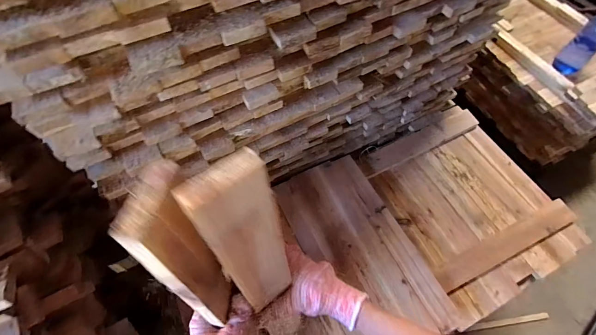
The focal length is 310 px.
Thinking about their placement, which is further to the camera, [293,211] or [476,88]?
[476,88]

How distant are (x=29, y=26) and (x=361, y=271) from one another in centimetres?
71.9

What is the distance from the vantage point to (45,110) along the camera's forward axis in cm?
41.4

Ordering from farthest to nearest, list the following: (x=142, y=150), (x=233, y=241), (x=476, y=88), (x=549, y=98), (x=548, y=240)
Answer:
(x=476, y=88) > (x=549, y=98) > (x=548, y=240) > (x=142, y=150) > (x=233, y=241)

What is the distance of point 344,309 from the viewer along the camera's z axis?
0.410m

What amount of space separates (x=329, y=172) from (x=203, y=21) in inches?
21.30

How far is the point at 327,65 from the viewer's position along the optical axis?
59.8cm

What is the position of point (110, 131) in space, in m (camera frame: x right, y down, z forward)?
(-0.296, -0.057, 0.487)

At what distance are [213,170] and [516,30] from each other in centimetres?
174.7

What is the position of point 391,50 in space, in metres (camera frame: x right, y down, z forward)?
(0.194, -0.244, 0.639)

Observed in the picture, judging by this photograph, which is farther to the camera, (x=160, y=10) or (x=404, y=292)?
(x=404, y=292)

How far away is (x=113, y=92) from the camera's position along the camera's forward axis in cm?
42.0

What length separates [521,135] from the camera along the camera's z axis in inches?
53.19

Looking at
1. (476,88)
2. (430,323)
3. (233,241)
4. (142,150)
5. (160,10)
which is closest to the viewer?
(233,241)

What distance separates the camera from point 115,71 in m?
0.440

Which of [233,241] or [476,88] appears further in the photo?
[476,88]

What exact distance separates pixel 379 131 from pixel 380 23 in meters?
0.376

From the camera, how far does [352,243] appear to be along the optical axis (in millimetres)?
770

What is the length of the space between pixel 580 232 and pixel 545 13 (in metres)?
1.096

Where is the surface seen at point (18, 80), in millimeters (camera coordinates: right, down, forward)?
(-346, -108, 382)

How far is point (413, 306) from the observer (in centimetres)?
69.8

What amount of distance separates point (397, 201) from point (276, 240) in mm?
621

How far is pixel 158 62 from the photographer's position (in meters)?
0.402
